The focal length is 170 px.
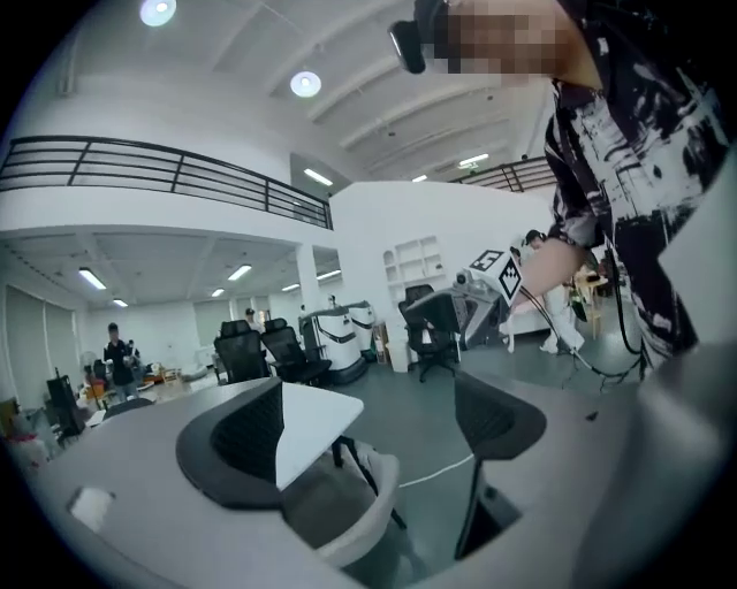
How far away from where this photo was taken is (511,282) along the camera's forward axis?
234 millimetres

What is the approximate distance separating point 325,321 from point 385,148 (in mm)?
6842

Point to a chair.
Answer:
[344,513]

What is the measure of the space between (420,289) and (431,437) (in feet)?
4.68

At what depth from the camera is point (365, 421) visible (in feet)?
4.67

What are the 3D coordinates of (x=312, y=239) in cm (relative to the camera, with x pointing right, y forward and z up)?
(-119.3, 343.4, 109.9)

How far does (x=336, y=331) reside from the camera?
241.5 centimetres

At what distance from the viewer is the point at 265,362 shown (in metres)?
1.83

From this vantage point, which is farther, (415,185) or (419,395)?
(415,185)

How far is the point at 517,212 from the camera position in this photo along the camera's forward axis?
7.271 feet

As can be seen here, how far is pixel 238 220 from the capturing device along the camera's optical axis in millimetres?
2161

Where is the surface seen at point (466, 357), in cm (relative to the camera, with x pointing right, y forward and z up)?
(145.1, 233.5, -97.2)

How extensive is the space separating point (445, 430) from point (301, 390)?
113.7cm

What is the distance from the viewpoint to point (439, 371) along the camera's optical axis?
213.4cm

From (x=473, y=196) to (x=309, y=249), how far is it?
3.20m

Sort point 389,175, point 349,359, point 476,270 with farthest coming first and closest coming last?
point 389,175
point 349,359
point 476,270

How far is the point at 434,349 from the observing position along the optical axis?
1911 millimetres

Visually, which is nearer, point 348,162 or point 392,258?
point 392,258
